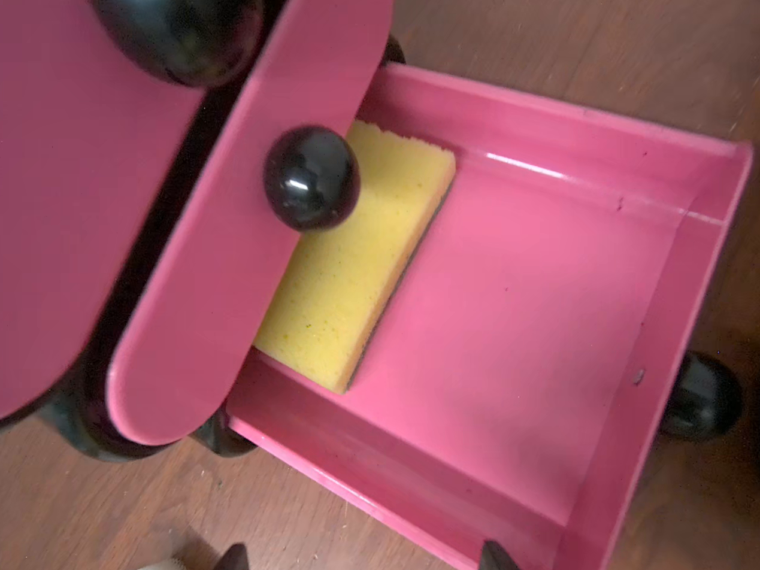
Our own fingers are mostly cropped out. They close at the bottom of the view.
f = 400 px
### Would the hand remain short of the yellow sponge seen at (359,260) following a 5 cm forward move along its axis?
yep

### I need to point straight at the yellow sponge seen at (359,260). How much left/right, how much up/down?
left: 0.5 cm, up: 3.6 cm

